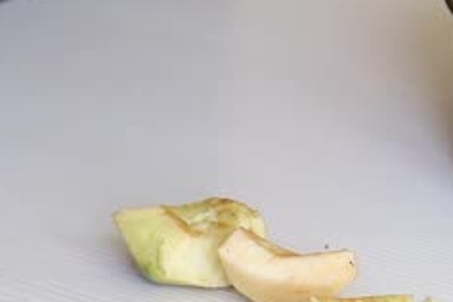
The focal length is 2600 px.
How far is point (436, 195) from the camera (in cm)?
106.7
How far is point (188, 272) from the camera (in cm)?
98.3
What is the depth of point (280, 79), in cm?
120.1
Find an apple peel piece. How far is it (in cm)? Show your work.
Pixel: (184, 239)
Endpoints: (129, 247), (264, 226)
Size in pixels = √((264 − 129)² + (247 − 226)²) = 137 px
True size ≈ 5.2 cm
Depth = focal length × true size / size in pixels = 2600 × 5.2 / 137 = 98.7 cm
